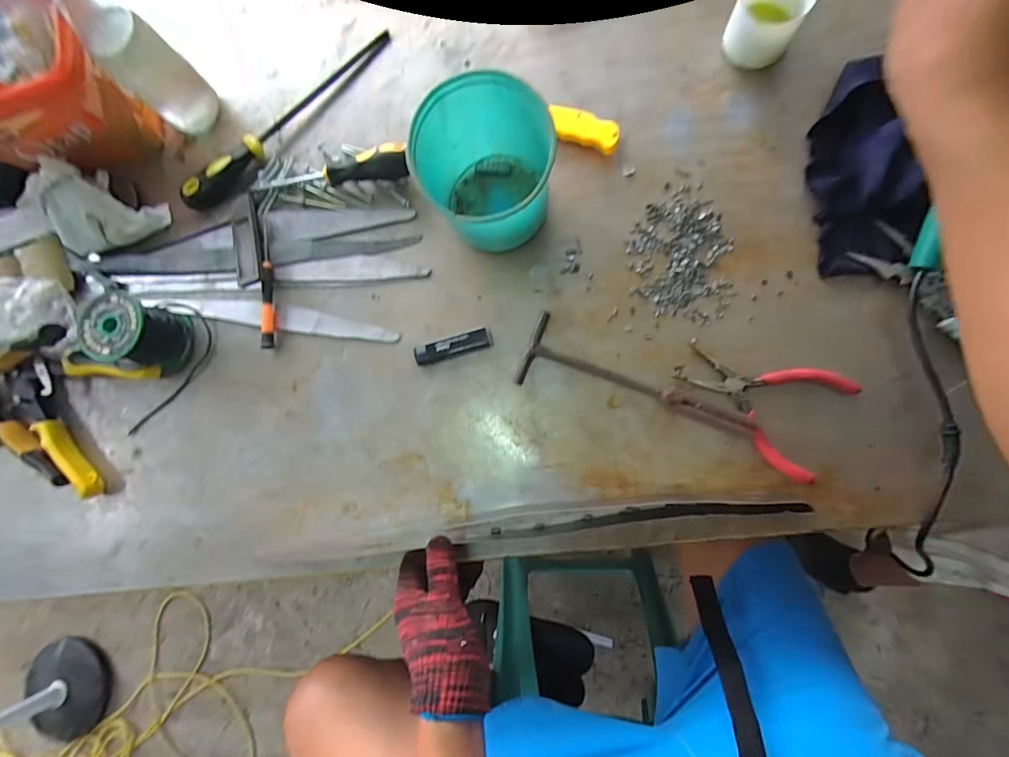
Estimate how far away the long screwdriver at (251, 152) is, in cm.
50.1
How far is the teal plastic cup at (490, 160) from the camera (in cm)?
41.9
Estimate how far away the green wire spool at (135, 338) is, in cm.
47.1
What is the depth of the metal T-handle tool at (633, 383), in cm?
42.4
